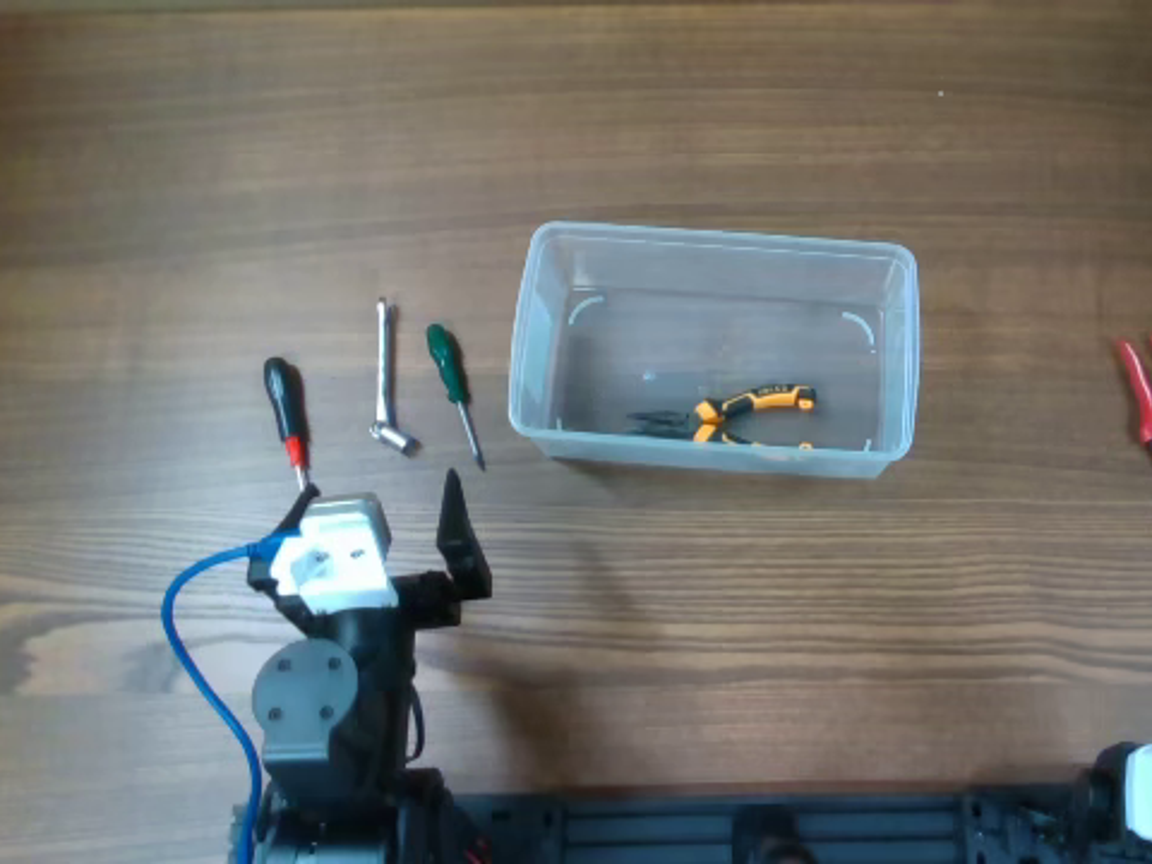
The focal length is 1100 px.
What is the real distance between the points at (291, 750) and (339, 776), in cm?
3.0
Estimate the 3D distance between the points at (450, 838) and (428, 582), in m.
0.171
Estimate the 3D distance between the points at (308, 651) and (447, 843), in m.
0.187
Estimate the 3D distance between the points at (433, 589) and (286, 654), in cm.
10.9
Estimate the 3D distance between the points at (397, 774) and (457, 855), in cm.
10.3
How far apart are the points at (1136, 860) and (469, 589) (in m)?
0.485
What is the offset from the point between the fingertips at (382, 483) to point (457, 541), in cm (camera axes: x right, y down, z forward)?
6.7, 3.4, -6.4
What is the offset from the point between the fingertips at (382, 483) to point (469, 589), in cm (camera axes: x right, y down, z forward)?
6.6, 7.0, -2.5
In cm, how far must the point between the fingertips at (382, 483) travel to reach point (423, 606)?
10.5
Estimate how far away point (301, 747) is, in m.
0.566
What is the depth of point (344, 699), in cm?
58.0
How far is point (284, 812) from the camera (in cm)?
63.0
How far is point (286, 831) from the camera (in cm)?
61.5
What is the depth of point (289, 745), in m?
0.567
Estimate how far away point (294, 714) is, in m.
0.576
